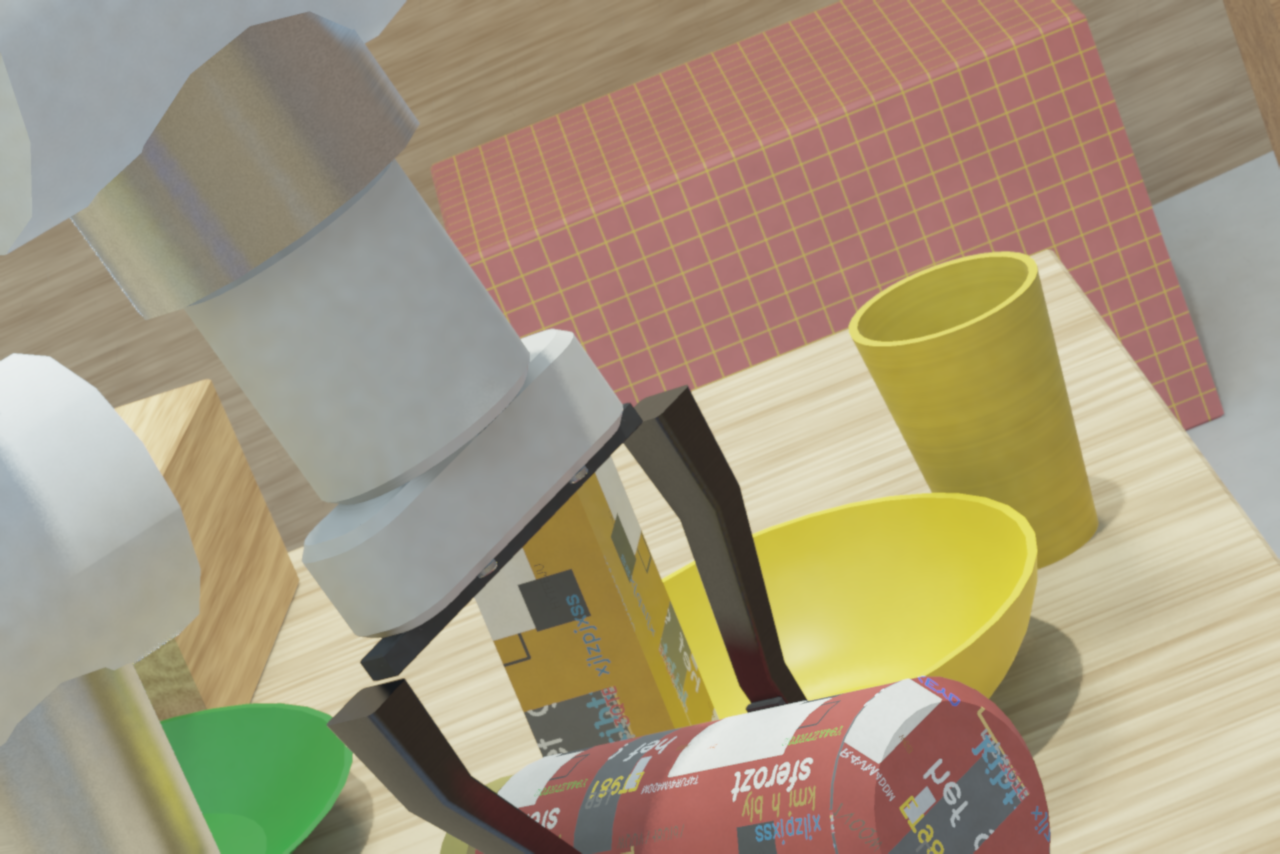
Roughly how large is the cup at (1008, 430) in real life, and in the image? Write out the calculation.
Physical size ≈ 10.9 cm
Opposite edges: (928, 269), (1070, 554)
Size in the image = √((1070 − 928)² + (554 − 269)²) = 318 px
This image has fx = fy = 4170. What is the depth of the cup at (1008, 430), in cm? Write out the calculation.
Distance from the camera = focal length × physical size / size in the image = 4170 × 10.9 / 318 = 142.9 cm
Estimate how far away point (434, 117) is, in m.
4.17
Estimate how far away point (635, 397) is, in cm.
373.9
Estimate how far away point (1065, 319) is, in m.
1.60
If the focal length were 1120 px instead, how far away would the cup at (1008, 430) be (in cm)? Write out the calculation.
Distance from the camera = focal length × physical size / size in the image = 1120 × 10.9 / 318 = 38.4 cm
